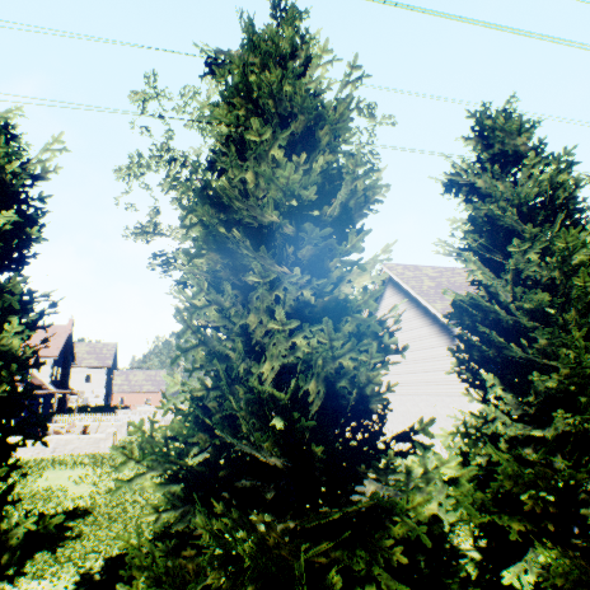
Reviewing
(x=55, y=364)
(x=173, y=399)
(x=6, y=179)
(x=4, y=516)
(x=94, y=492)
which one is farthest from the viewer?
(x=55, y=364)

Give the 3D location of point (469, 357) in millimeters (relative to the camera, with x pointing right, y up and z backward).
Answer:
(3622, -1276, -8929)

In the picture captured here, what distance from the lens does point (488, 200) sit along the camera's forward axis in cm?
900

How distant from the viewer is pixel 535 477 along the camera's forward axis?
7401 millimetres

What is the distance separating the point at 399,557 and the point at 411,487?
1195 mm

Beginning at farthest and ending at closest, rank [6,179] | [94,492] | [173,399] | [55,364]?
[55,364]
[94,492]
[173,399]
[6,179]

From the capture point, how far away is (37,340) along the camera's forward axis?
1848 inches

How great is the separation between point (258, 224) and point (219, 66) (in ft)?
14.4

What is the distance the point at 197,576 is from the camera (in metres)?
6.34

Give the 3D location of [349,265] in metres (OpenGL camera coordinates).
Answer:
(0.79, 0.47, -6.13)

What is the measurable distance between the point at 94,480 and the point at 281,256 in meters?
13.4

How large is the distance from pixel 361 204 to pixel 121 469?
5.56 meters

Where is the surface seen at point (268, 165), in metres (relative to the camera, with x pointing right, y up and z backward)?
(-0.46, 2.21, -6.77)

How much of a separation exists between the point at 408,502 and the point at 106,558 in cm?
818

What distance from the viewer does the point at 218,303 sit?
651cm

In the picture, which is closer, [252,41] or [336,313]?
[336,313]

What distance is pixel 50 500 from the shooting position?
42.7ft

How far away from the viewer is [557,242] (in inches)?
304

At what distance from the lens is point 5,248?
20.0 ft

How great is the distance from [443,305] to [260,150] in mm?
16780

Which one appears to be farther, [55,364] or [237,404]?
[55,364]

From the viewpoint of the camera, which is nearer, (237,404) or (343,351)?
(343,351)

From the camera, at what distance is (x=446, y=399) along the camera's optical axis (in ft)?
67.9
